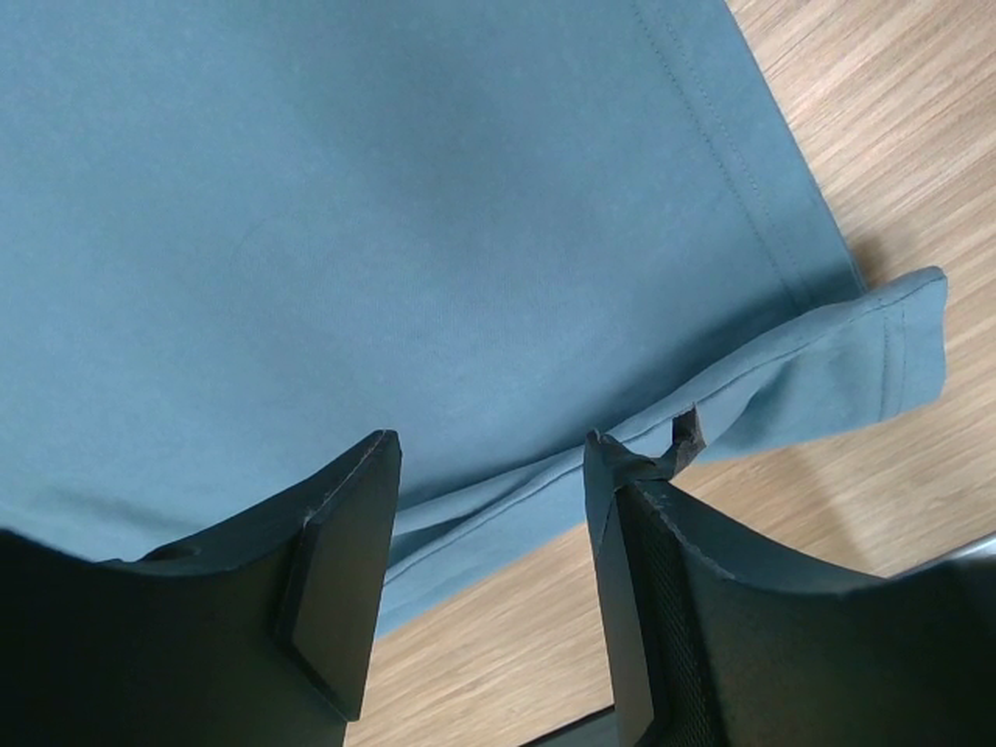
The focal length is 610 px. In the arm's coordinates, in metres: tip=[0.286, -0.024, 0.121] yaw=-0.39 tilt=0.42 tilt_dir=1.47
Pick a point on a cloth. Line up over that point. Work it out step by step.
Cloth: pixel (489, 232)
Spot straight below the gripper: (528, 294)
Offset right in the picture ≈ -0.016 m
Offset up in the picture ≈ 0.025 m
Picture right, in the arm's axes = (cos(yaw), sin(yaw)) = (cos(-0.39), sin(-0.39)) = (0.925, -0.380)
Picture up, in the arm's axes = (-sin(yaw), cos(yaw)) = (0.380, 0.925)
Move = offset right · picture right + offset up · picture up = -0.016 · (0.925, -0.380) + 0.025 · (0.380, 0.925) = (-0.005, 0.029) m
Goal = tip + move = (0.286, -0.024) + (-0.005, 0.029) = (0.281, 0.005) m
Distance to move = √((-0.005)² + 0.029²) = 0.029 m
Lined up before moving (within 0.02 m)? 0.029 ≥ 0.02, so no
